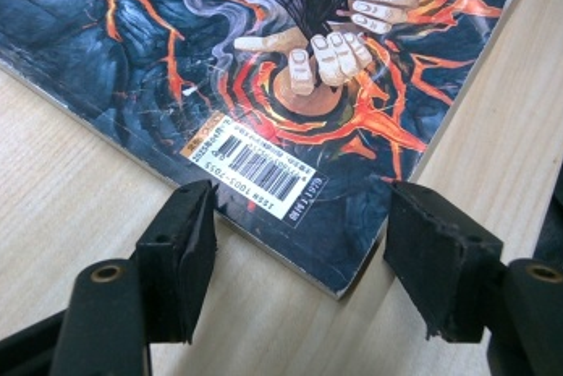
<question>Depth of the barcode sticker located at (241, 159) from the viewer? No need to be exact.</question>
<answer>10cm</answer>
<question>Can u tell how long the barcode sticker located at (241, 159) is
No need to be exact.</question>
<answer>4cm</answer>
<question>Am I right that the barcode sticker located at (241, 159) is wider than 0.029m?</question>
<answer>No</answer>
